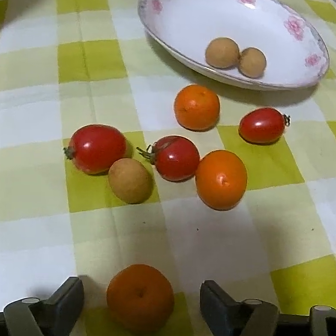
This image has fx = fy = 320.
the small orange at (139, 297) how wide
Measure in inches.

1.3 inches wide.

What's the depth of the small orange at (139, 297) in this frame, in inches?

Maybe 5.7 inches.

